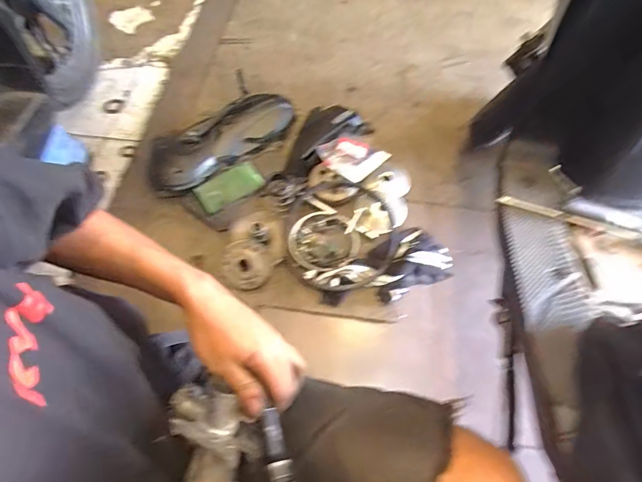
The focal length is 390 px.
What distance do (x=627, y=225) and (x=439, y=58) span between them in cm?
88.9

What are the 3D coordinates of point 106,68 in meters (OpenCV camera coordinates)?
(-0.713, -0.573, 1.307)

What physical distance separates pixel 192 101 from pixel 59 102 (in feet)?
1.232

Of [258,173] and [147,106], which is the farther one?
[147,106]

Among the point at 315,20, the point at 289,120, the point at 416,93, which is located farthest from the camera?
the point at 315,20

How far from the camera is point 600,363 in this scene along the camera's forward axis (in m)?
0.421

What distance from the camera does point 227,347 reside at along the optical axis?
368 millimetres

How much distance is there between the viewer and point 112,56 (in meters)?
1.336

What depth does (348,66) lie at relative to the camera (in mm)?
1251

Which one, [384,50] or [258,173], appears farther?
[384,50]

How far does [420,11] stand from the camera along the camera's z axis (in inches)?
55.11

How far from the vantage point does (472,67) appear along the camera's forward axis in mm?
1244

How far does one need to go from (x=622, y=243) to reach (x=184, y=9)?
1.635 metres

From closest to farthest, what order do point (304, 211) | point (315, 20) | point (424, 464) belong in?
point (424, 464) < point (304, 211) < point (315, 20)

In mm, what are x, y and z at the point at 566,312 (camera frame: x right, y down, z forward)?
(326, 95, 512)

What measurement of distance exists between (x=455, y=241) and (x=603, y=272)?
0.391 meters

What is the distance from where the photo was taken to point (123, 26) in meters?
1.428

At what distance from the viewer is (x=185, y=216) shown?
1.000 metres

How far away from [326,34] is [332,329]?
0.991 meters

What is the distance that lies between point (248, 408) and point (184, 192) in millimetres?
756

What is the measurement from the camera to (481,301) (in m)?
0.872

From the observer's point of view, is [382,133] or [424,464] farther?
[382,133]

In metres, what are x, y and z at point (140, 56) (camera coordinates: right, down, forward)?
(-0.602, -0.617, 1.312)
